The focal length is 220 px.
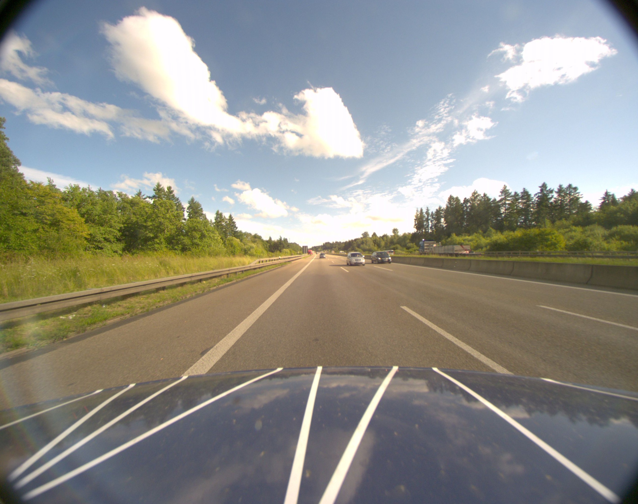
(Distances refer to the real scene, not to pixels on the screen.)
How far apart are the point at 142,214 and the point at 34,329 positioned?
8432cm

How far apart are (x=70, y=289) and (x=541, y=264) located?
2033cm

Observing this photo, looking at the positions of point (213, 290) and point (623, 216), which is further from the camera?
point (623, 216)

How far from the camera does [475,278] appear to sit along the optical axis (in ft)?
41.1

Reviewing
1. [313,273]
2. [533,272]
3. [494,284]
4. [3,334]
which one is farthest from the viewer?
[313,273]

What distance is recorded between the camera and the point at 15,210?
26.3m

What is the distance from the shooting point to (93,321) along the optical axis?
5.38 meters

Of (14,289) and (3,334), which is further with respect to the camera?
(14,289)

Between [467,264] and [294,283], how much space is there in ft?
42.0

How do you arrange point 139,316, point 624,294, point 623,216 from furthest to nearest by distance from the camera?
point 623,216, point 624,294, point 139,316

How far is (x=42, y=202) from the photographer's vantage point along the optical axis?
32.6 m

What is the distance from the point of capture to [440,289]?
30.8 ft

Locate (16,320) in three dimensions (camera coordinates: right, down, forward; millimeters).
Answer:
(-5627, 1210, 4150)

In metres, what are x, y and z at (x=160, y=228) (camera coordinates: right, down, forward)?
(-45.08, -7.38, 63.03)

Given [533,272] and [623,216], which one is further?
[623,216]

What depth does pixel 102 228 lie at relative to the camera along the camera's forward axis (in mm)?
46606

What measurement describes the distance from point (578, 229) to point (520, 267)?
99.8 meters

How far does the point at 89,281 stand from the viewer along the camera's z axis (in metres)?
9.13

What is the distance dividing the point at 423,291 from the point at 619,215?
407 feet

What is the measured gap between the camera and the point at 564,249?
32917 mm

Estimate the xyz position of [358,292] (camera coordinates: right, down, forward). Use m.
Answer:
(1.60, 1.55, 9.23)

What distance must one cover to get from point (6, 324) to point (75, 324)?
50.4 inches

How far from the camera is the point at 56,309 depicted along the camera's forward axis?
482 cm
